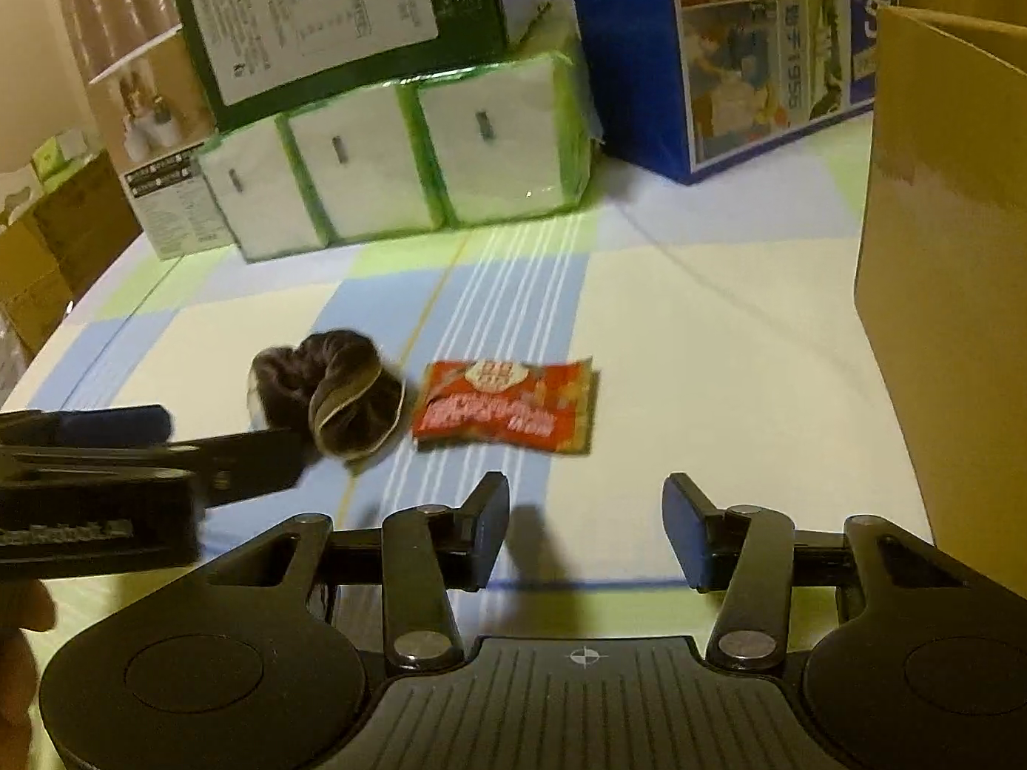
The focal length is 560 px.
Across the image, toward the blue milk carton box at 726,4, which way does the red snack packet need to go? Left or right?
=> right
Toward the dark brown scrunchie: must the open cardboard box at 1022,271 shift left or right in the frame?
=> left
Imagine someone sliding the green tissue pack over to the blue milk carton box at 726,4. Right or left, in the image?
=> right
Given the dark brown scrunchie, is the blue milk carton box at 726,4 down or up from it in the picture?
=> up
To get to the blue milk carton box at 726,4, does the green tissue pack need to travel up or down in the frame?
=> up
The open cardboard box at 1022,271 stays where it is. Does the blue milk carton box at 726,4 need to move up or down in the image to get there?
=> down
